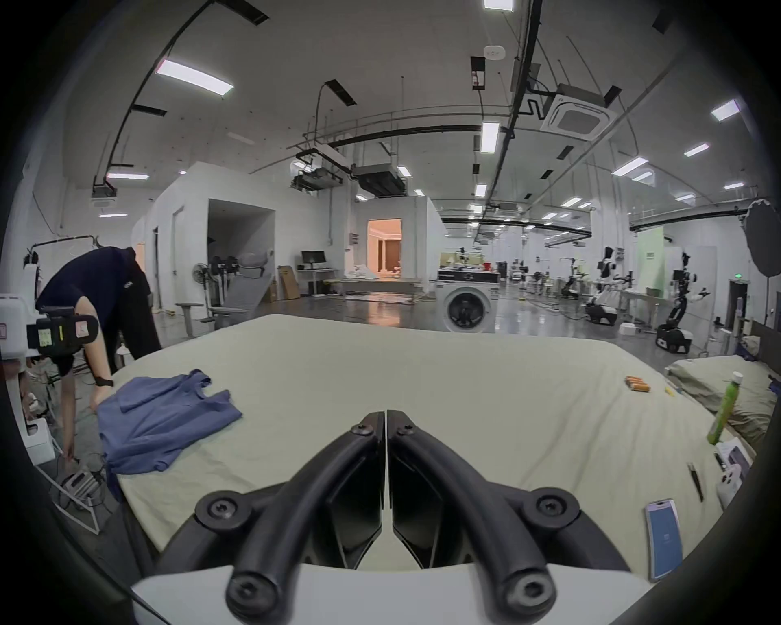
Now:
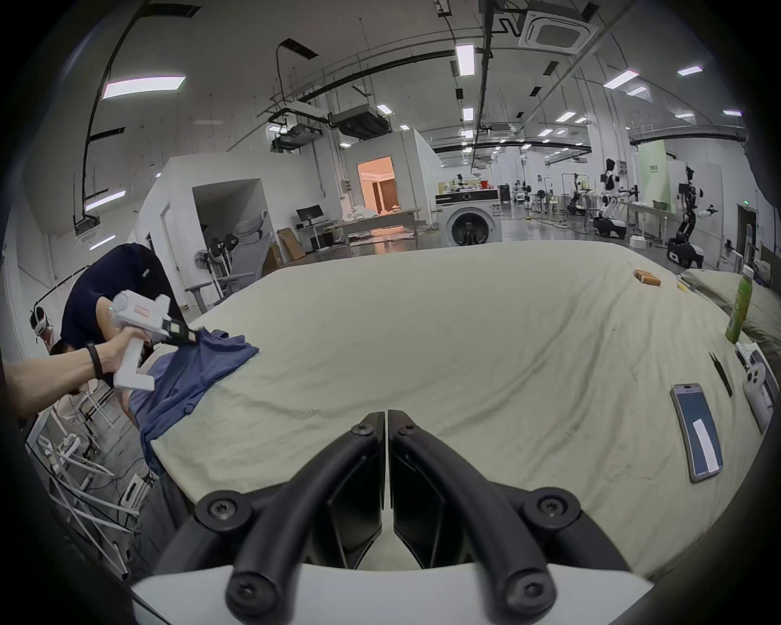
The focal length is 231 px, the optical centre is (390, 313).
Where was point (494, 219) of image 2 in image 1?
[491, 303]
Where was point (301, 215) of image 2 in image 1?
[305, 257]
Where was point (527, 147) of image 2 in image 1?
[530, 228]
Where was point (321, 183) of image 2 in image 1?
[331, 230]
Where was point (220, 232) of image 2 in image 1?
[224, 251]
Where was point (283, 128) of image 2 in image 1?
[308, 167]
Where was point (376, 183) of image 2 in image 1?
[382, 241]
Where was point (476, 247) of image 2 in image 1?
[474, 336]
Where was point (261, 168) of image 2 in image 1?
[278, 200]
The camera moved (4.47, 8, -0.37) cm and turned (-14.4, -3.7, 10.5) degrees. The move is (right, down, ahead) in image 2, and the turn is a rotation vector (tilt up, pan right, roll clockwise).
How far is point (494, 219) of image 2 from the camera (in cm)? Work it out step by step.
In image 1: (491, 303)
Lens distortion: too large to triangulate
Depth by eye ≈ 184.7 cm
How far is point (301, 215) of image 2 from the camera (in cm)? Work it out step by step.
In image 1: (305, 257)
Lens distortion: too large to triangulate
Depth by eye ≈ 552.4 cm
